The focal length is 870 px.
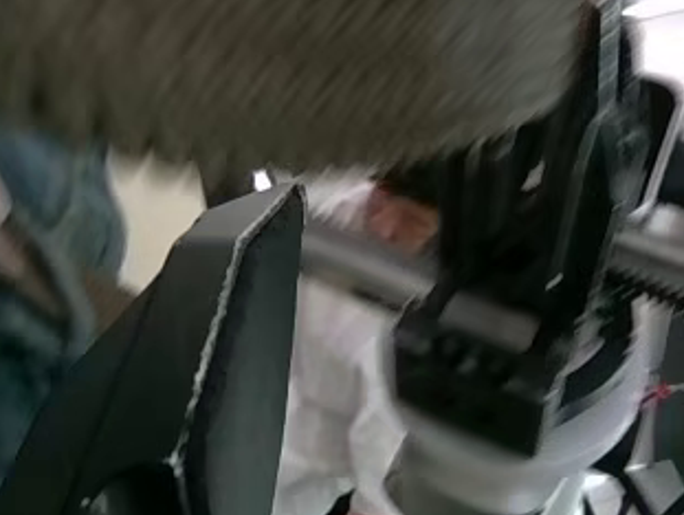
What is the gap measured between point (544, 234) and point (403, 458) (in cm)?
10.2

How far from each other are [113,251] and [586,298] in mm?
280

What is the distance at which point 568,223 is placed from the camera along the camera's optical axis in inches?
6.37

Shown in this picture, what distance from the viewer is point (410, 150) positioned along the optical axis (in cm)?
10.1

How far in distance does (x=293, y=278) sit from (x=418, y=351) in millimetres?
86

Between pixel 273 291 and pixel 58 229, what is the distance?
11.09 inches

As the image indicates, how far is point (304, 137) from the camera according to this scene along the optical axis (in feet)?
0.321

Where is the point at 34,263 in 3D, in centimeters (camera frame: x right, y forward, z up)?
(-9.5, 28.0, -0.1)

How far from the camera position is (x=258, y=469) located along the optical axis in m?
0.079

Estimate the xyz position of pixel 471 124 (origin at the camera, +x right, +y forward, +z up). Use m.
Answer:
(0.016, 0.103, 0.016)

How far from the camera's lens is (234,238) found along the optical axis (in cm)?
8.1

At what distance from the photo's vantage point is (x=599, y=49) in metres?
0.131

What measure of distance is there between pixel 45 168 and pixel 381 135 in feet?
0.873

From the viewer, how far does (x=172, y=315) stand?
0.240 feet

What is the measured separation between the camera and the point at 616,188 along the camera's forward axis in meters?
0.160

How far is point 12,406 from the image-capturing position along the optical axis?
0.261 metres

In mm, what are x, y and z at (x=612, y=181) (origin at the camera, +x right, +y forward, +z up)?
(50, 157, 14)
